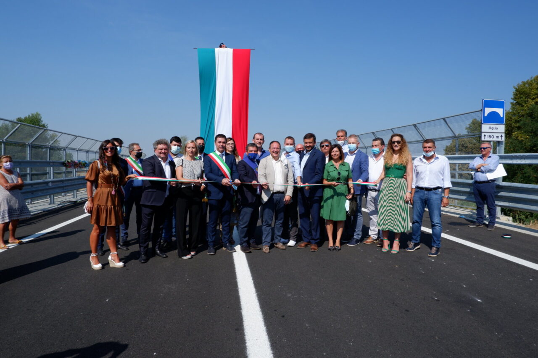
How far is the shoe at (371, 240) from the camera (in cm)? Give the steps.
Edge pixels: (362, 242), (378, 239)
Physical size across the line of sight ≈ 27.2 cm
Size in pixels = √((378 - 362)² + (242 - 239)²) = 16 px
Focal length ≈ 340 px
Depth = focal length · physical size / size in pixels = 340 · 27.2 / 16 = 578.0 cm
